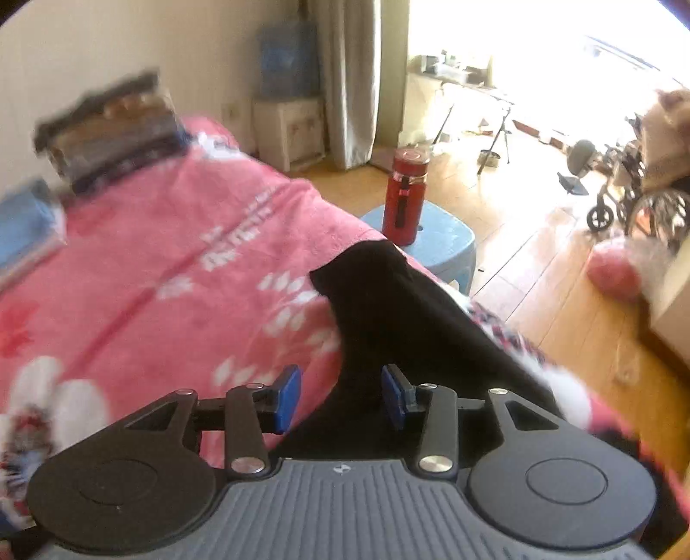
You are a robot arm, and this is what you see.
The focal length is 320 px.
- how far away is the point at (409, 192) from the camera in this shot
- 0.587 metres
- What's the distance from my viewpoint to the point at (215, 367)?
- 0.217 metres
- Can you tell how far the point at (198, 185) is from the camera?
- 0.393 metres
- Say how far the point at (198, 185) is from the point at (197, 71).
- 1.057 metres
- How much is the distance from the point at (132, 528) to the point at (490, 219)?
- 1.413 metres
